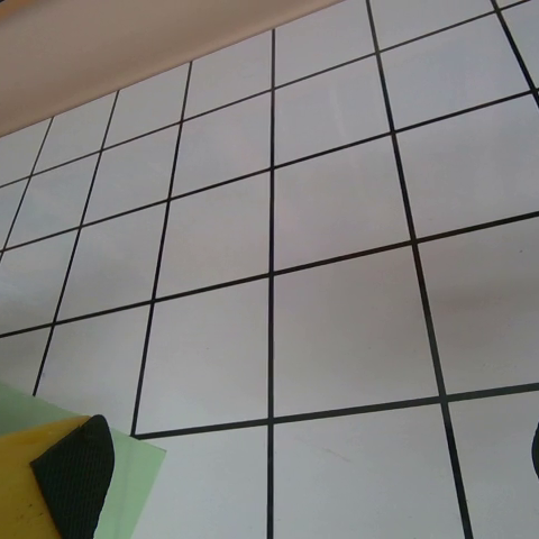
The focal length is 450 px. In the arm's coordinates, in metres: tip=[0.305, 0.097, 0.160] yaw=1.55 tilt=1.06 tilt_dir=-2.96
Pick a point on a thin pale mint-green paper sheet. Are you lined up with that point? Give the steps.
Thin pale mint-green paper sheet: at (5, 410)
Going straight down, the gripper lands at: (431, 500)
Gap right in the image ≈ -0.313 m
Gap up in the image ≈ 0.075 m
Image right, in the arm's axes = (cos(yaw), sin(yaw)) = (cos(1.55), sin(1.55)) = (0.021, 1.000)
Image up, in the arm's axes = (-sin(yaw), cos(yaw)) = (-1.000, 0.021)
Move = gap right × image right + gap up × image up = -0.313 × (0.021, 1.000) + 0.075 × (-1.000, 0.021) = (-0.082, -0.311) m
Target = tip + move = (0.305, 0.097) + (-0.082, -0.311) = (0.223, -0.214) m
Length of the move = √((-0.082)² + (-0.311)²) = 0.322 m
Lined up (within 0.02 m)? 0.322 ≥ 0.02, so no
